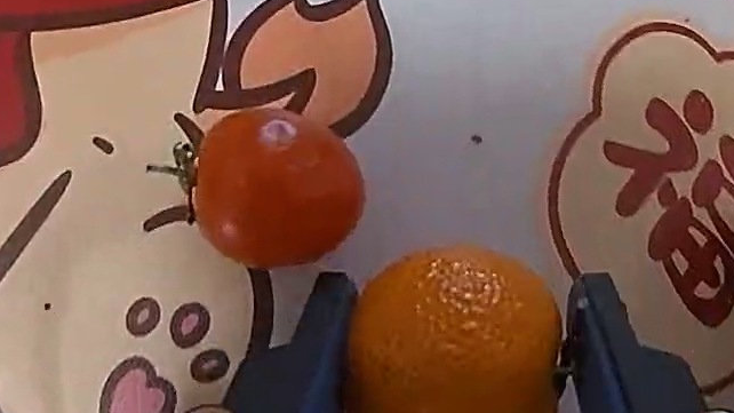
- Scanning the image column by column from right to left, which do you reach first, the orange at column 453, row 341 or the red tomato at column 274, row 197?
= the orange
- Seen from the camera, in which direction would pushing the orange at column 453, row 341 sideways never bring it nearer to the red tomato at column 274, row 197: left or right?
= right
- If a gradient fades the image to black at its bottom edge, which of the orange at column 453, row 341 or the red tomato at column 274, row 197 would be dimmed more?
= the orange
